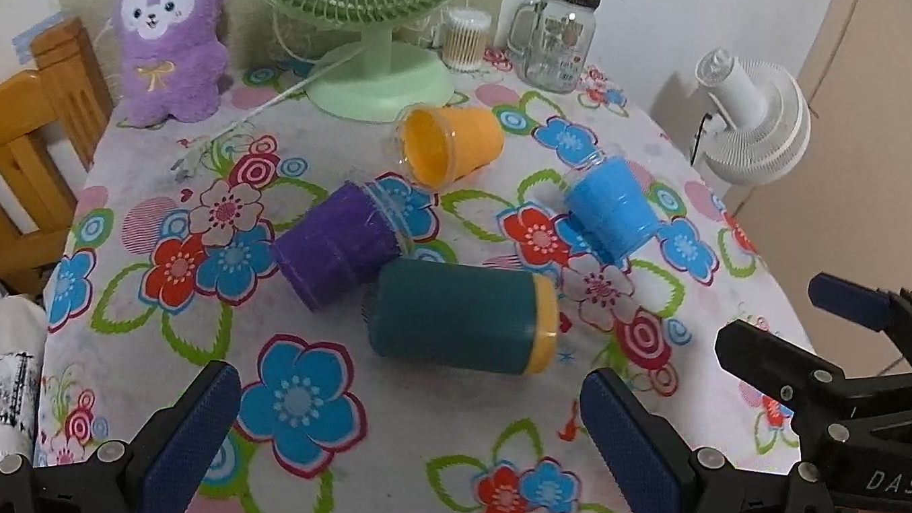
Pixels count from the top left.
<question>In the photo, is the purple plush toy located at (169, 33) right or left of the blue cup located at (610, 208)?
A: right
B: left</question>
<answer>B</answer>
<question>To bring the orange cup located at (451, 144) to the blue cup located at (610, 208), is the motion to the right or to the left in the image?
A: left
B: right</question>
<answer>B</answer>
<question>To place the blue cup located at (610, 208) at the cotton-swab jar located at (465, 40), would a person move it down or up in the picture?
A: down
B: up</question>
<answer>B</answer>
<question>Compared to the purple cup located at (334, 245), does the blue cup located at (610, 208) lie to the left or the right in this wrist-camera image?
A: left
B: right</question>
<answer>B</answer>
